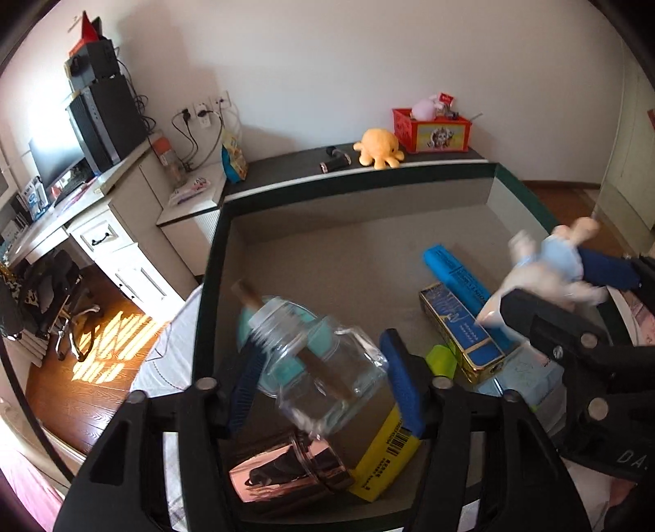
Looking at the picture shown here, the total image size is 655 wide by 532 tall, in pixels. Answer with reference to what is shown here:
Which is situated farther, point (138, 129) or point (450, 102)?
point (450, 102)

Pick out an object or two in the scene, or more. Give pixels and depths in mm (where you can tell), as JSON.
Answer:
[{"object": "dark-rimmed storage box", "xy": [213, 266], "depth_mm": 165}, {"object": "yellow carton", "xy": [385, 458], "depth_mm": 98}, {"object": "blue carton", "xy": [450, 266], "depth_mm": 178}, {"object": "shiny copper cup", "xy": [287, 471], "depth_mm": 84}, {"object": "clear glass jar", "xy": [324, 368]}]

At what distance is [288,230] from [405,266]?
0.11 meters

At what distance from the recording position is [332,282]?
200mm

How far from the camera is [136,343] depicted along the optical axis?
3.328 feet

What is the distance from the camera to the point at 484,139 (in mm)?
1127

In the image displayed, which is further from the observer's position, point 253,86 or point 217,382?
point 253,86

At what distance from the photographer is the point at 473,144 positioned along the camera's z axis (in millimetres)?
1154

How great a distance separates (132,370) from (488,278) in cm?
139.4

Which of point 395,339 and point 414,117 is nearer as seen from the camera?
point 395,339

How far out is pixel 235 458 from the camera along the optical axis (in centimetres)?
9.1

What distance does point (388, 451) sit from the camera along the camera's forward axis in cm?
10.1

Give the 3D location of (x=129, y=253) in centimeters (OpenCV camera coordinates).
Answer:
(-72.9, -5.9, 75.5)

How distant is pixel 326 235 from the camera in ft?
0.77

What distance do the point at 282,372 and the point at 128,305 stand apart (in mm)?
1592

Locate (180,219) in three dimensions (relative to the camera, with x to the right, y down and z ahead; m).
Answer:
(-0.552, -0.197, 0.865)

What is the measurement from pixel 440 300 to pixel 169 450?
0.720 feet

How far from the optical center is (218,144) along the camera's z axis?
1.00m
